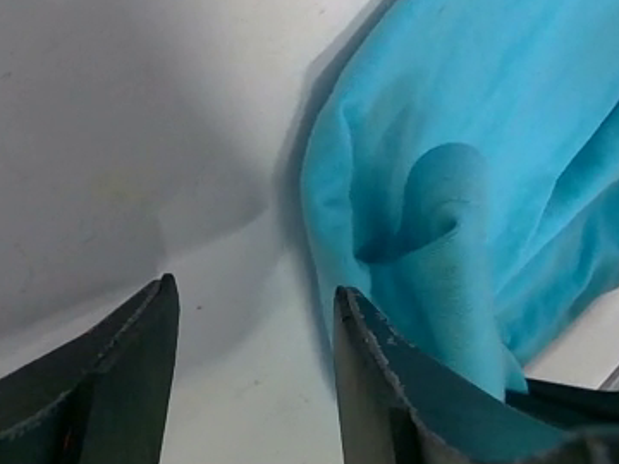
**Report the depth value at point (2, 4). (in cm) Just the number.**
11.0

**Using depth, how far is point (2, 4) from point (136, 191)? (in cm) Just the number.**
4.7

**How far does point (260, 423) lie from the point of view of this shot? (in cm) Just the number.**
20.9

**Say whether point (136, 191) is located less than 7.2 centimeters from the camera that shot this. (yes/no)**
no

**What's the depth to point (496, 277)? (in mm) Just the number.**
235

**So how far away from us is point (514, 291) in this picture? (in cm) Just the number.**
25.5

